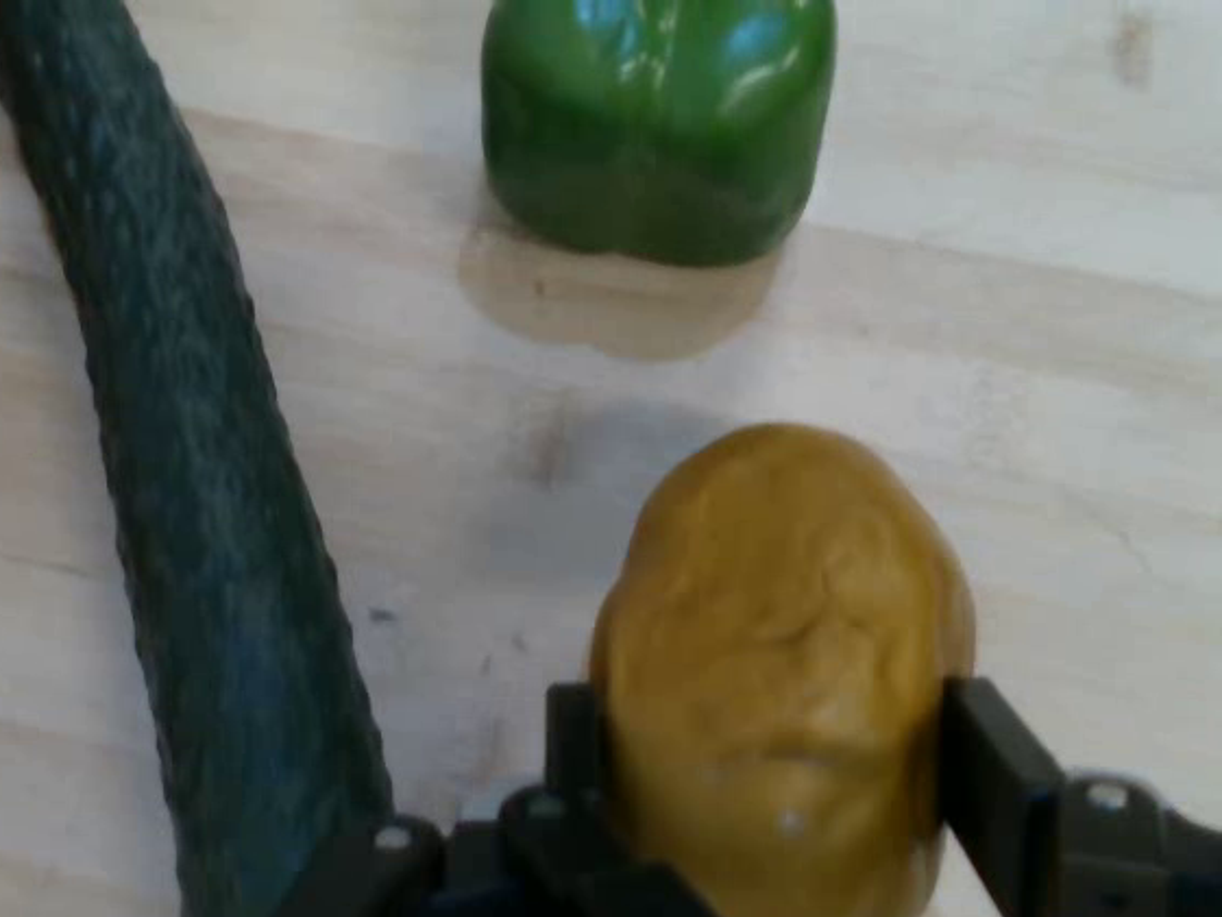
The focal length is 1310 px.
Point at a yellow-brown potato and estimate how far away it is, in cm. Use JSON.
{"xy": [783, 632], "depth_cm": 16.5}
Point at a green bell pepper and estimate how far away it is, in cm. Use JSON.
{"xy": [652, 129], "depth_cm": 22.4}
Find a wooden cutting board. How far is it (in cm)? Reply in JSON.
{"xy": [992, 299], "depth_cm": 27.7}
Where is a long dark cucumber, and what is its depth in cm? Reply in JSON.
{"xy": [260, 706], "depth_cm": 22.3}
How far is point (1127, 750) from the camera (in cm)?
24.6
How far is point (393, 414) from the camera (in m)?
0.278
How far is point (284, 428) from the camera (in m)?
0.260
